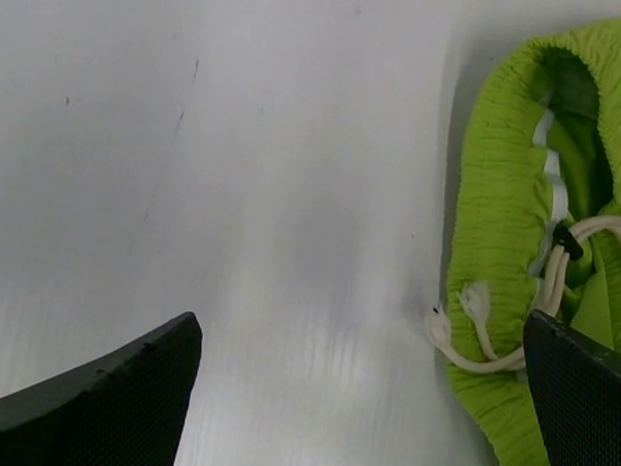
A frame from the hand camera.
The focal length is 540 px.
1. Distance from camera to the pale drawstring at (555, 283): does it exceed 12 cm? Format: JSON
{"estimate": true}
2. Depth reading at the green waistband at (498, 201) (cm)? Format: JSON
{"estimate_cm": 27.7}
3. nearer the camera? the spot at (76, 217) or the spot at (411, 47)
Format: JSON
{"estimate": "spot at (76, 217)"}
